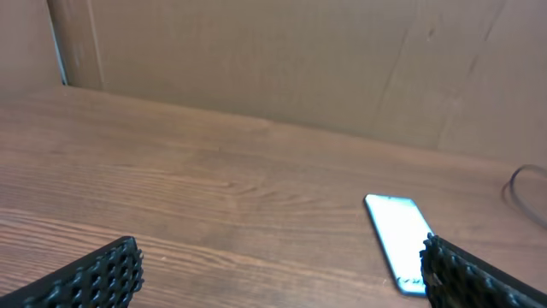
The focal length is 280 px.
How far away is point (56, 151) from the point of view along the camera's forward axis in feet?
1.378

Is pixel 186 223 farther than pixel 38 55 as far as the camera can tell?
No

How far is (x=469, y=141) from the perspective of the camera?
0.602 metres

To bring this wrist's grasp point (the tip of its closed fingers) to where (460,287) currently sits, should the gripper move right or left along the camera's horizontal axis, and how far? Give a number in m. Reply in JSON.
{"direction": "right", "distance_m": 0.052}

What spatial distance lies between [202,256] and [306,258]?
112 millimetres

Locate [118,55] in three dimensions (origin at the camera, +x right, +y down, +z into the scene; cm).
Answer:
(-35.5, -22.6, 62.9)

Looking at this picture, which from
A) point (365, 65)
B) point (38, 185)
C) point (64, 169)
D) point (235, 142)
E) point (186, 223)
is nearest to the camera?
point (186, 223)

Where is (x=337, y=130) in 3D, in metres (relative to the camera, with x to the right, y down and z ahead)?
(0.143, -0.054, 0.630)

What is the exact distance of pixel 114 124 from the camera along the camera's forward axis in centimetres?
51.7

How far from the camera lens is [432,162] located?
560 millimetres

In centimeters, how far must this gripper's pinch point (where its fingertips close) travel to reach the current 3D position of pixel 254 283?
20.1

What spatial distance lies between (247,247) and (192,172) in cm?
16.2

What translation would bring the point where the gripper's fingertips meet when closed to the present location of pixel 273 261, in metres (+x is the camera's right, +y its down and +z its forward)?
(0.001, 0.081, 0.203)

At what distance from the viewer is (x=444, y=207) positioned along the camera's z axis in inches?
16.85

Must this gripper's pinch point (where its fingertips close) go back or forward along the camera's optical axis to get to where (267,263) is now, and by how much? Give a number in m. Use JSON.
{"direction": "forward", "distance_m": 0.199}

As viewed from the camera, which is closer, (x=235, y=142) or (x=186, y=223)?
(x=186, y=223)

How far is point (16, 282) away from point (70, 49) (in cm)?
59.3

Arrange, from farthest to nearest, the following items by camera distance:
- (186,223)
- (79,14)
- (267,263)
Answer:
(79,14), (186,223), (267,263)

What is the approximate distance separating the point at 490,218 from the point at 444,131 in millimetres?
237

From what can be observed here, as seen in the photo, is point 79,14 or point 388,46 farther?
point 79,14

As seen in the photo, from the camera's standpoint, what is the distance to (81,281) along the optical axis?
67mm

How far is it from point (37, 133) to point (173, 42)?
11.91 inches

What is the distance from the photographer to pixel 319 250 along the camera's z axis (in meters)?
0.320

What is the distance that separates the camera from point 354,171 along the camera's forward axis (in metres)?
0.484

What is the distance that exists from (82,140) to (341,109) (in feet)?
1.617

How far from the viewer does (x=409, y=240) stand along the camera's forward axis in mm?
341

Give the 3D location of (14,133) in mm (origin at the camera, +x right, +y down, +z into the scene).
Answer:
(-419, -33, 445)
